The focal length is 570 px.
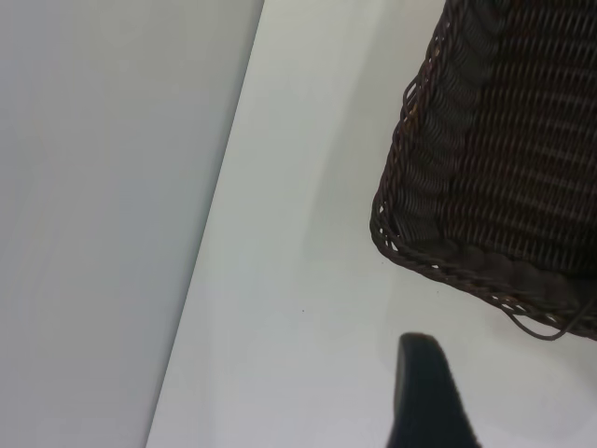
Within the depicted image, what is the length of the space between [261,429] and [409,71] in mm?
456

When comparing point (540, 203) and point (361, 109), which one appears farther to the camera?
point (361, 109)

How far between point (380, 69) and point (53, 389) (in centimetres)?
51.3

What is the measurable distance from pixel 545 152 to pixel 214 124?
15.41 inches

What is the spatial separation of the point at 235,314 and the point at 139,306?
12.1 cm

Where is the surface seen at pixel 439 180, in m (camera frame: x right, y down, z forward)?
(0.118, -0.044, 0.503)

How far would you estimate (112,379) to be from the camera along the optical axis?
0.732 meters

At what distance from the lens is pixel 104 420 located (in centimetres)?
74.8

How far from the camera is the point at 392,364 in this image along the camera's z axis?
626 millimetres

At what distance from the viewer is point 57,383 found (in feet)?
2.162

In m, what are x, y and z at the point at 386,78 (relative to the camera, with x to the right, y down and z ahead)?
(0.088, -0.165, 0.620)

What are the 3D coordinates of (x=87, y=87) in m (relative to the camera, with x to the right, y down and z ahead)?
(-0.207, -0.137, 0.548)

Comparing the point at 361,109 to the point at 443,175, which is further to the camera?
the point at 361,109

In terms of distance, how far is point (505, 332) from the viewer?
1.875ft

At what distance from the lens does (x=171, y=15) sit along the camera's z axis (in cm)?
59.5

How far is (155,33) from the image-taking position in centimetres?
58.8

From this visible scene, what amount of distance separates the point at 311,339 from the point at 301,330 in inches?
0.59

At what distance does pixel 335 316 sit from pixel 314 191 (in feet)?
0.481

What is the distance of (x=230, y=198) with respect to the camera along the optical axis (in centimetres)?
71.9

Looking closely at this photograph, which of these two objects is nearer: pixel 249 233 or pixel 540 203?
pixel 540 203

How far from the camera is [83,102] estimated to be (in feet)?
1.808
